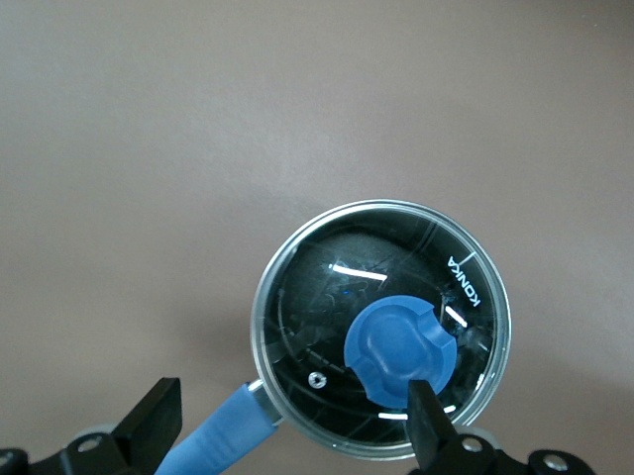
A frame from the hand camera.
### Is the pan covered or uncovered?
Covered with a lid

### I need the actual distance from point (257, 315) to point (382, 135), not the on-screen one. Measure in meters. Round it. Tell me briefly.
Just about 0.19 m.

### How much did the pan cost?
Can't tell from the photo

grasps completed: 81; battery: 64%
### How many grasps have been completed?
81 grasps have been completed.

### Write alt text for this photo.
A robot gripper's view of a glass-lidded pan with a blue handle on a plain brownish surface.

